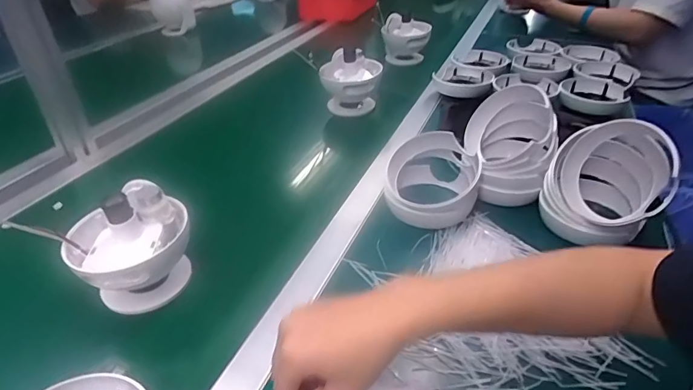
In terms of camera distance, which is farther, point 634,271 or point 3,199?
point 3,199

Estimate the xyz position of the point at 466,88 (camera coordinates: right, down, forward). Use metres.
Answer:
(0.225, -0.200, 0.824)

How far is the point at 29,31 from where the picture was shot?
63.5 cm

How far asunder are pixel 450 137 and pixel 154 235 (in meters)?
0.378

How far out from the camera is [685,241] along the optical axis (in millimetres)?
900

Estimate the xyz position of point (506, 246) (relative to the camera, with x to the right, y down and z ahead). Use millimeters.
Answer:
(187, 60, 514)

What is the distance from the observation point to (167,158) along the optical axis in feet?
2.656

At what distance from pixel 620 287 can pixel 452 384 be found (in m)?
0.156

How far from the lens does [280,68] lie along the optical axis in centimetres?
76.8

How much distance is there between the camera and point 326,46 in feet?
4.359

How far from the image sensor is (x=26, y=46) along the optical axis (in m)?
0.635

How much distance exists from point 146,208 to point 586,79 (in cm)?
81.3

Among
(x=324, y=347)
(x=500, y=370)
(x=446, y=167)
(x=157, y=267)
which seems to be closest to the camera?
(x=324, y=347)

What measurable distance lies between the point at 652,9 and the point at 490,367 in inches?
42.36

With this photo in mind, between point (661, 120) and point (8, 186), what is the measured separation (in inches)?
57.66

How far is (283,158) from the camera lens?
87.7cm

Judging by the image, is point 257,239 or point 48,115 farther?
point 257,239

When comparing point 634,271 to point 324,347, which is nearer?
point 324,347

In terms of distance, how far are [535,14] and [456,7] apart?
40.2cm

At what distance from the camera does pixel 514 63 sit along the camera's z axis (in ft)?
2.965

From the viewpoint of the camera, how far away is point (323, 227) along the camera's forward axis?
95.3 cm

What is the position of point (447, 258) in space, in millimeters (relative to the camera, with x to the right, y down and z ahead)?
(114, 71, 495)

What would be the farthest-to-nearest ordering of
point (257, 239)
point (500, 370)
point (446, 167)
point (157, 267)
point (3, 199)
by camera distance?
point (257, 239) > point (3, 199) > point (446, 167) > point (157, 267) > point (500, 370)
